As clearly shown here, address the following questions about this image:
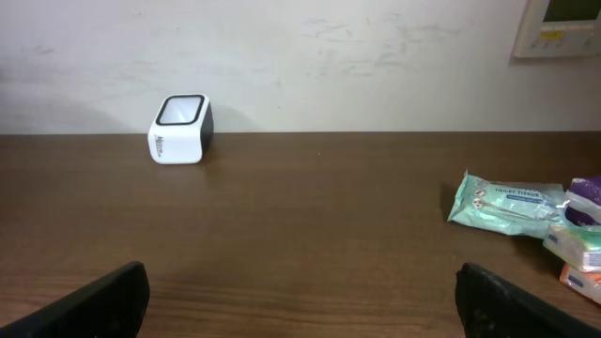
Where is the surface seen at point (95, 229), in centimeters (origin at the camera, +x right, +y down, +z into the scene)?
(-25.8, 7.8, 38.4)

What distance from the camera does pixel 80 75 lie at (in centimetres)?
60.9

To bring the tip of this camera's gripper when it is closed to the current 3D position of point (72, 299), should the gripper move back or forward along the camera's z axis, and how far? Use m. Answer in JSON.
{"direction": "back", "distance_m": 0.026}

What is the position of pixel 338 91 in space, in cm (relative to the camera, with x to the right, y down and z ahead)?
(7.8, -14.7, 58.6)

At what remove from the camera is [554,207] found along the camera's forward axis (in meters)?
0.324

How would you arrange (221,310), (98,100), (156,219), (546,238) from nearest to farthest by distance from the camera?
(221,310)
(546,238)
(156,219)
(98,100)

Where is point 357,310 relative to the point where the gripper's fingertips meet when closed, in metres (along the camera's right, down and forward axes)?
(0.054, 0.093, 0.178)

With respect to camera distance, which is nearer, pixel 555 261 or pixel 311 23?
pixel 555 261

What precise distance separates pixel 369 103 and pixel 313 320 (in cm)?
43.5

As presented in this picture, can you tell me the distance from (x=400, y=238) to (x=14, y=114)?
0.825 metres

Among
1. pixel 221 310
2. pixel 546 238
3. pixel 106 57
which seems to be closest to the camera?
pixel 221 310

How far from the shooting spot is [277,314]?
0.272 metres

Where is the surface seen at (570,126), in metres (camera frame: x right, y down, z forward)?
(0.523, -0.080, 0.579)

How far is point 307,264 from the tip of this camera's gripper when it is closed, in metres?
0.238

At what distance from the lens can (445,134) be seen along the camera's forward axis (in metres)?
0.595

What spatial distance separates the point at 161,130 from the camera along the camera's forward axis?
50.7cm

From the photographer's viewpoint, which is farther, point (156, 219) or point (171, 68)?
point (171, 68)

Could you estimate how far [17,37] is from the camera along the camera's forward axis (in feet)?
1.912

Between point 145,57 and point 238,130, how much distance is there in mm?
224

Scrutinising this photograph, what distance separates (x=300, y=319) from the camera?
0.268 metres

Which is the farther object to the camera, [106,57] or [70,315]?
[106,57]

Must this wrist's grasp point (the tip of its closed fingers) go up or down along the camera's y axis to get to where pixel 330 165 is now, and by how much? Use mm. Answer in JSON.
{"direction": "up", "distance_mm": 39}

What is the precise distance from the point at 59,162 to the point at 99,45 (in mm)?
234

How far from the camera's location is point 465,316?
0.290 ft

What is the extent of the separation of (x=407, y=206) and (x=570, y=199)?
7.16 inches

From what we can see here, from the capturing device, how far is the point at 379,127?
0.613 metres

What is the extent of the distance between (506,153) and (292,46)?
420mm
